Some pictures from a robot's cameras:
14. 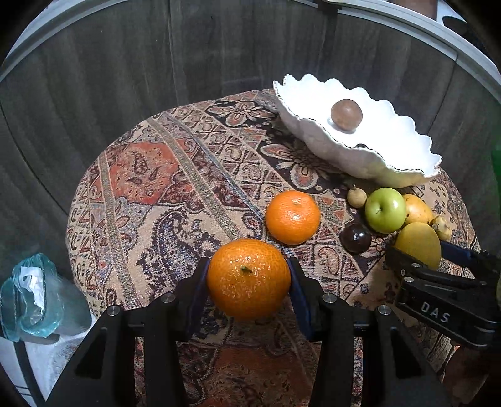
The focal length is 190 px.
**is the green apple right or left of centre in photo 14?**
right

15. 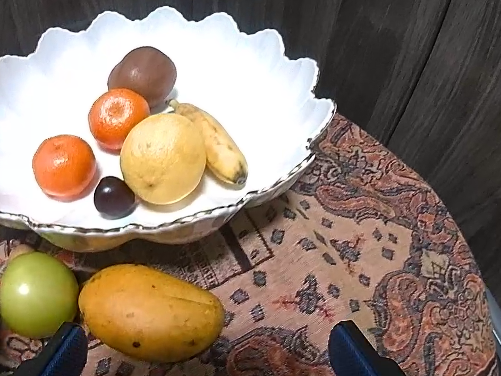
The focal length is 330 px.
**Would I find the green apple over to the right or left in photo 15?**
left

